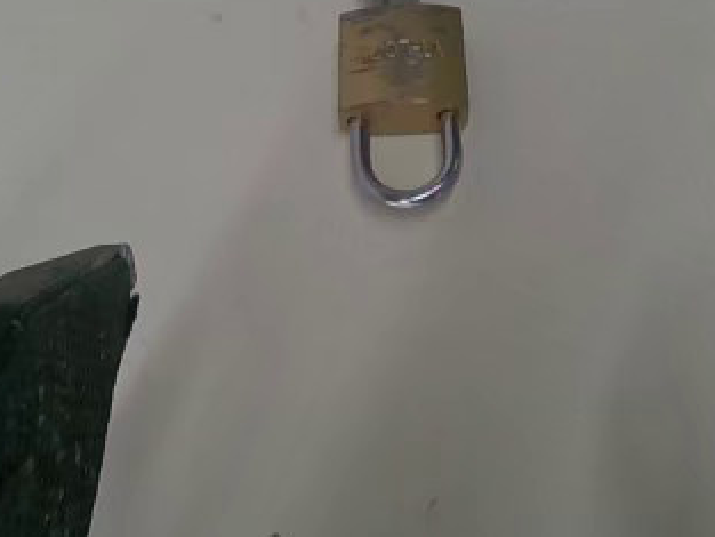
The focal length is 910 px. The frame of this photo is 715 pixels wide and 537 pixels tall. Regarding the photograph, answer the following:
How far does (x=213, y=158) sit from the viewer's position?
16.5 centimetres

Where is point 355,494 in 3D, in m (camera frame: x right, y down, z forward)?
(0.000, 0.033, 0.138)

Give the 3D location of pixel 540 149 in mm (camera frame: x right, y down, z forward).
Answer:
(32, -21, 158)

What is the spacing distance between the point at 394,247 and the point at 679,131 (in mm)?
55

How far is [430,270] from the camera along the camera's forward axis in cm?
15.1

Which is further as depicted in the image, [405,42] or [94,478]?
[405,42]

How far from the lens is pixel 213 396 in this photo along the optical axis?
0.146m

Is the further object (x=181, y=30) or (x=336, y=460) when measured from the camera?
(x=181, y=30)

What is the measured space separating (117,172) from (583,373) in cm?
9.0

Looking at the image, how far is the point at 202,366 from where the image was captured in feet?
0.487

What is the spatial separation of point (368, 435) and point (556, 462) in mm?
28

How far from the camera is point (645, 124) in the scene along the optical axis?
157mm

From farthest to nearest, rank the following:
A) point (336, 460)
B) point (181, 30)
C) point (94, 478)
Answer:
point (181, 30)
point (336, 460)
point (94, 478)

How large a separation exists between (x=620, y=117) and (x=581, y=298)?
0.118ft

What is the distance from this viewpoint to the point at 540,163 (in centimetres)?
15.7

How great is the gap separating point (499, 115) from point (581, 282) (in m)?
0.035

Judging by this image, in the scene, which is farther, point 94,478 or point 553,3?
point 553,3

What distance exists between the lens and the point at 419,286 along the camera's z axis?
5.90 inches

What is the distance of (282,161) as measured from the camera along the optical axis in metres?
0.163

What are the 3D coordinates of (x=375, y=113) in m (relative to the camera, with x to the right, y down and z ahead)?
(0.003, -0.028, 0.161)

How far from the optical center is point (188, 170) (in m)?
0.165

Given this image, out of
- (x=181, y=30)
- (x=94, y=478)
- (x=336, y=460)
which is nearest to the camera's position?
(x=94, y=478)
